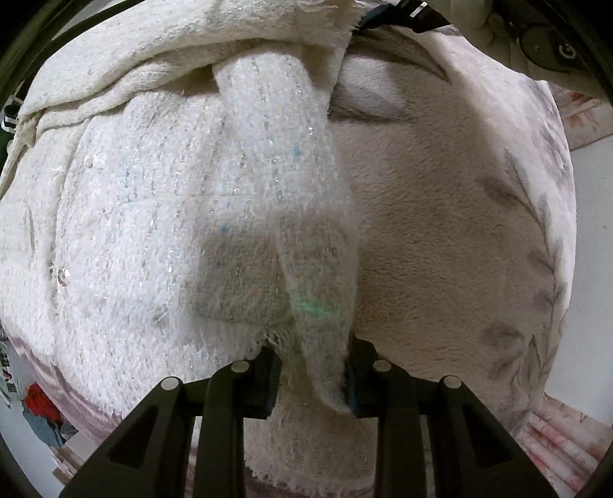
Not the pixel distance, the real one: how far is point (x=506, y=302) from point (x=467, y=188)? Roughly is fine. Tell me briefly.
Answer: 3 inches or so.
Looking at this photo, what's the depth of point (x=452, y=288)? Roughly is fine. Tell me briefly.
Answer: The camera is 4 inches from point (x=452, y=288).
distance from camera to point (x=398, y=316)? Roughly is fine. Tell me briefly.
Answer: I'd estimate 4 inches.
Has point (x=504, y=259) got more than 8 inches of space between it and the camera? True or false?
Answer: False
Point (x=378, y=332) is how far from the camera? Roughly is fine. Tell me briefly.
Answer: It's 4 inches away.
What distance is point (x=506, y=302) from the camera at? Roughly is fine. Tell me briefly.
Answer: It's roughly 4 inches from the lens.
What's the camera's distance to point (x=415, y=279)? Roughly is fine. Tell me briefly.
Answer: About 4 inches.
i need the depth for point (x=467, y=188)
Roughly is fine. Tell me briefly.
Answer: Roughly 5 inches.
